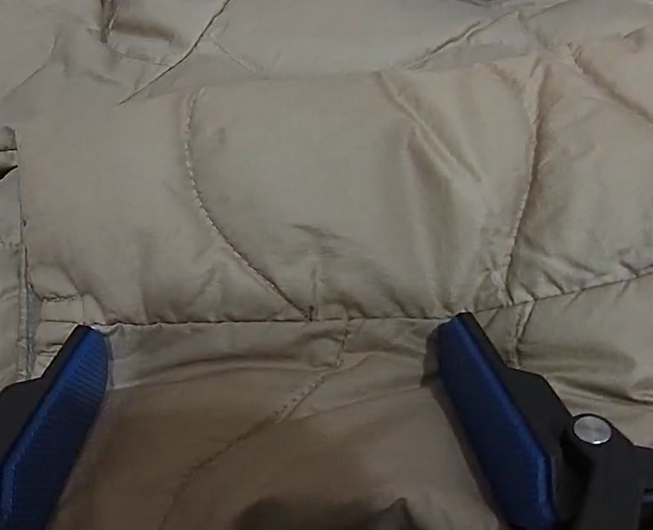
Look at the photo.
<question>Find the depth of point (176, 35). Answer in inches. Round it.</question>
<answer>That's 7 in.</answer>
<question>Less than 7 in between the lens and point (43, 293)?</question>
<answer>yes</answer>
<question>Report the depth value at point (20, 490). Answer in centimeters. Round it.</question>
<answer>That's 7 cm.</answer>
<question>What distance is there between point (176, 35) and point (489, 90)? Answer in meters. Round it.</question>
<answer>Best guess: 0.12 m.</answer>
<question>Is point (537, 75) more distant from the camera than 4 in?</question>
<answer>yes</answer>
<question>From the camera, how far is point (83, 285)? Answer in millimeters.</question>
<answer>117 mm, roughly.</answer>
